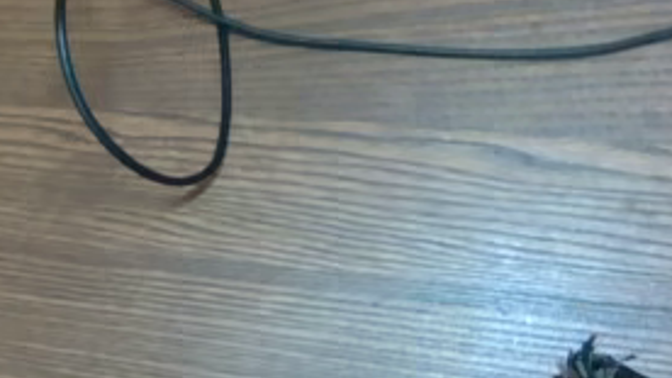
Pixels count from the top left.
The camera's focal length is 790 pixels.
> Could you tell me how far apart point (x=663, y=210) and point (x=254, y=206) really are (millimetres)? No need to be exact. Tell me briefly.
Roughly 178 mm in a straight line.
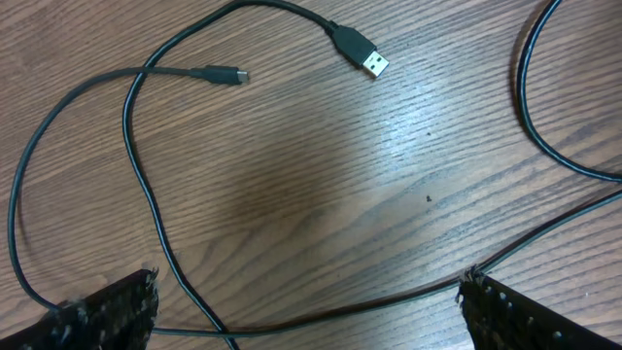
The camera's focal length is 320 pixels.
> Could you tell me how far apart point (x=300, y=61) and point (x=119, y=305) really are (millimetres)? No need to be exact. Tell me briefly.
Roughly 181 mm in a straight line.
